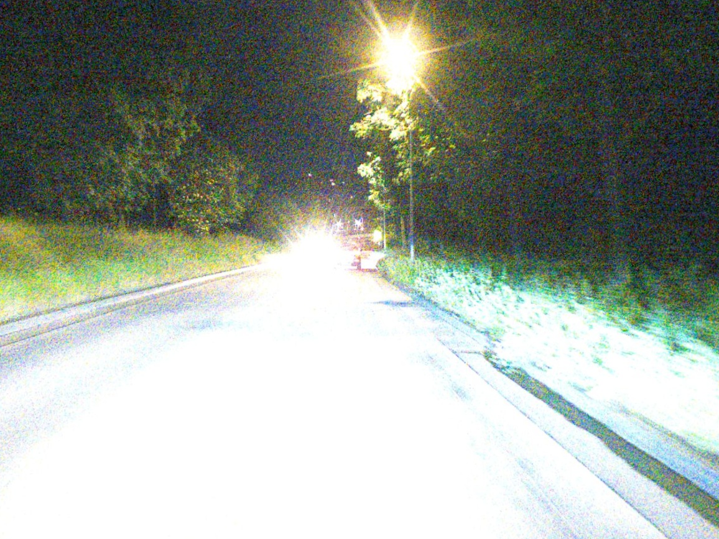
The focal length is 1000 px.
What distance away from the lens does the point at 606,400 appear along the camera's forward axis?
29.1 ft

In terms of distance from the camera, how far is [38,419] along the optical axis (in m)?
8.60

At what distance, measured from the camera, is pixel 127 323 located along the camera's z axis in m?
19.0

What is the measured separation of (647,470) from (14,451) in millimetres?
4529

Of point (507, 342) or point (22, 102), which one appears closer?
point (507, 342)

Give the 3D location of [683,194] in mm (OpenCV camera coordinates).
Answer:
(9536, -2111, 29620)

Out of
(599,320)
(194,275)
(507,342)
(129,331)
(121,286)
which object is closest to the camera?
(599,320)

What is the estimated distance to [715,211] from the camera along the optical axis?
1089 inches

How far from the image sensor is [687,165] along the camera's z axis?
27.2 m

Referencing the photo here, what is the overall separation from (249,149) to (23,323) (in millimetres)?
45352

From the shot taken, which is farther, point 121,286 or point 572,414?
point 121,286

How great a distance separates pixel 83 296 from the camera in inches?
865

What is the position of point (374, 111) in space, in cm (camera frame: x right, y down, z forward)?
(68, -664, 4416)

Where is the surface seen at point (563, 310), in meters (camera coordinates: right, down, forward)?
(2.50, 0.48, 12.40)

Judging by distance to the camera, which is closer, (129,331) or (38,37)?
(129,331)

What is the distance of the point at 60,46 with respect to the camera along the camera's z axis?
3434 centimetres

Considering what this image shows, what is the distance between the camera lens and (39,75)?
30.5m

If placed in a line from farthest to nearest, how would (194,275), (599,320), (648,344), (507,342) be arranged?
(194,275), (507,342), (599,320), (648,344)

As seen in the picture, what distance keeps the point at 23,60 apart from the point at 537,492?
2807 cm

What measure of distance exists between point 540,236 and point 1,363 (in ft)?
139

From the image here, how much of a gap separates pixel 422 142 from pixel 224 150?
20.5 m

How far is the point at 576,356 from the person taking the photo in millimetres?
9574

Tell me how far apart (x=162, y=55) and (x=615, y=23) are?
20.8 meters
